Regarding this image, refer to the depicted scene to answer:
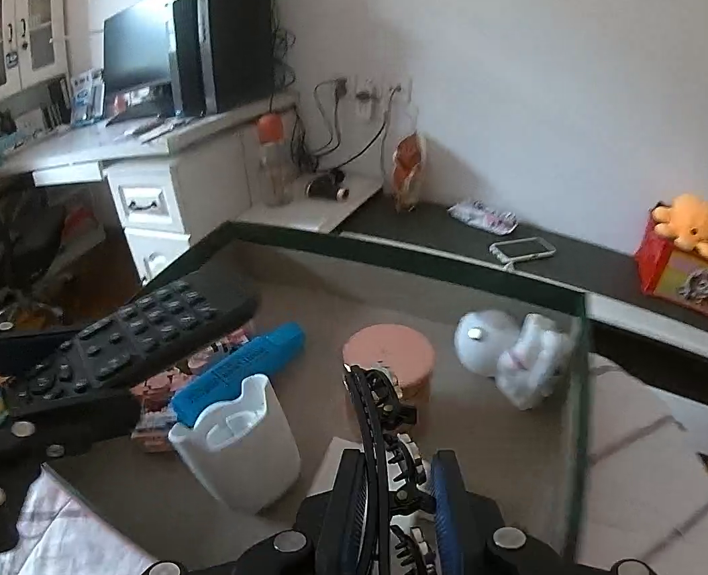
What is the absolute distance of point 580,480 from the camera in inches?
5.37

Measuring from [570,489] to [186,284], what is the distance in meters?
0.18

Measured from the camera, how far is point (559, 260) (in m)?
0.96

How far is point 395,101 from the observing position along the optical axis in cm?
111.2

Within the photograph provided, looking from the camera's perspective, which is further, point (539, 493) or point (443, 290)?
point (443, 290)

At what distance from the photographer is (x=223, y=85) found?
0.98 metres

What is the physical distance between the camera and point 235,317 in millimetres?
156

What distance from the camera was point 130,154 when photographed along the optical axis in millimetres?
895

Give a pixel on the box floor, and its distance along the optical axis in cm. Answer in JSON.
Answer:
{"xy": [537, 451], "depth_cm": 20.1}

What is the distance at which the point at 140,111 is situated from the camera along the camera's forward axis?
1302mm

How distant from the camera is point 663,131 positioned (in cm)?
80.4

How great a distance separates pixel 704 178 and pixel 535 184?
0.50 m

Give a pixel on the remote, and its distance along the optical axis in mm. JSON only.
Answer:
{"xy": [135, 337], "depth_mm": 144}

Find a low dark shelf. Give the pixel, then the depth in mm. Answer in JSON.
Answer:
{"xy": [638, 296], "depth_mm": 845}

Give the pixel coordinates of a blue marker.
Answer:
(242, 370)

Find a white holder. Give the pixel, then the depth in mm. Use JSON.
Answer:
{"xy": [239, 444], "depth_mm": 163}

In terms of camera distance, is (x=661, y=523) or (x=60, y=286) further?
(x=60, y=286)

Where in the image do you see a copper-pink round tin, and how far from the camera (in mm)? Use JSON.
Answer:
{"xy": [389, 353], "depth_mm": 199}

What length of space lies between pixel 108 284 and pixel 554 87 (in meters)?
1.91

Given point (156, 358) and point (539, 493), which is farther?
point (539, 493)

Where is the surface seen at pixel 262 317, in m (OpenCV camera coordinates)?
(-0.068, 0.021, 0.306)

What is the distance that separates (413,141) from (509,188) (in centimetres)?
30.1

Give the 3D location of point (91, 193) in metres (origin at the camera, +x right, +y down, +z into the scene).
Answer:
(-1.506, -0.602, 2.003)
